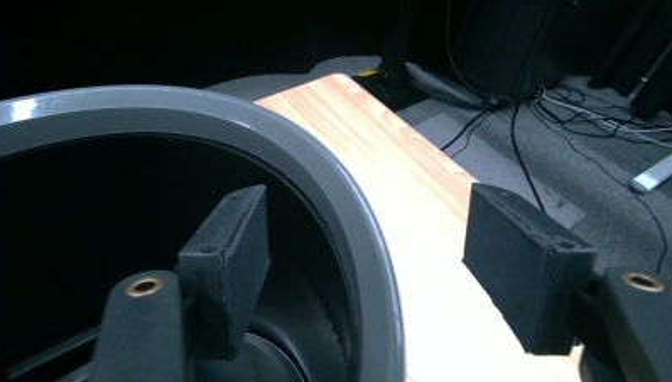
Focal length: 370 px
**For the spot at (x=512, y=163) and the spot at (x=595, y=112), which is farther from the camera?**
The spot at (x=595, y=112).

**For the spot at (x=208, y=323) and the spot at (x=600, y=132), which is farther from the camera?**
The spot at (x=600, y=132).

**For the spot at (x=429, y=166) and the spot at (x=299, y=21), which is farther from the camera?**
The spot at (x=299, y=21).

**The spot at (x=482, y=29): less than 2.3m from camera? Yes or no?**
Yes.

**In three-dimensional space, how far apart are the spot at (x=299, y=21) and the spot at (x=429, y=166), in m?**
1.13m.

